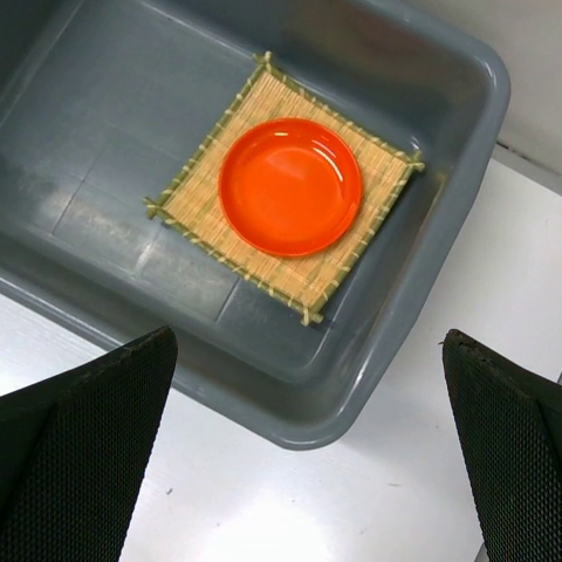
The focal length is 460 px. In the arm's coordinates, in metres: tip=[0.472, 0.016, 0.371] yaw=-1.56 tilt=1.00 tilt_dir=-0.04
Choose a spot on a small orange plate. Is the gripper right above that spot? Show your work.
Small orange plate: at (290, 190)
Going straight down, the gripper lands at: (298, 336)
Gap right in the picture ≈ -0.010 m
Gap up in the picture ≈ 0.157 m
Picture right, in the arm's axes = (cos(yaw), sin(yaw)) = (cos(-1.56), sin(-1.56)) = (0.011, -1.000)
Picture up, in the arm's axes = (-sin(yaw), cos(yaw)) = (1.000, 0.011)
Move = gap right * picture right + gap up * picture up = -0.010 * (0.011, -1.000) + 0.157 * (1.000, 0.011) = (0.157, 0.012) m
Target = tip + move = (0.472, 0.016) + (0.157, 0.012) = (0.629, 0.028) m
Length of the move = sqrt(0.157^2 + 0.012^2) = 0.157 m
Lined up (within 0.02 m)? 0.157 >= 0.02, so no
